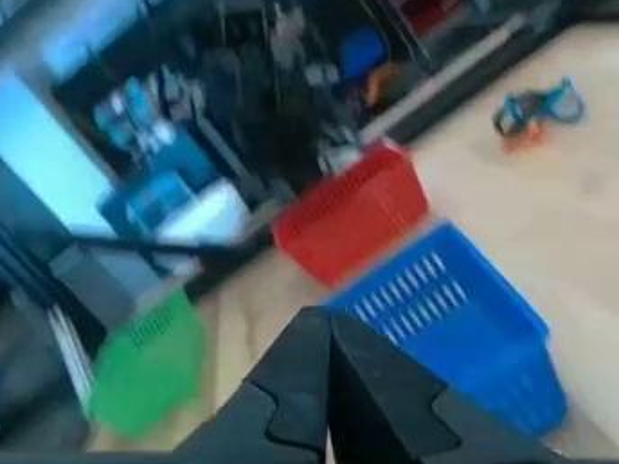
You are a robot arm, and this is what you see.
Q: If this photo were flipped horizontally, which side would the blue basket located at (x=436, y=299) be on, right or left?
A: left
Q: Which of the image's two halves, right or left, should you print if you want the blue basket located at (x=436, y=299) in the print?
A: right
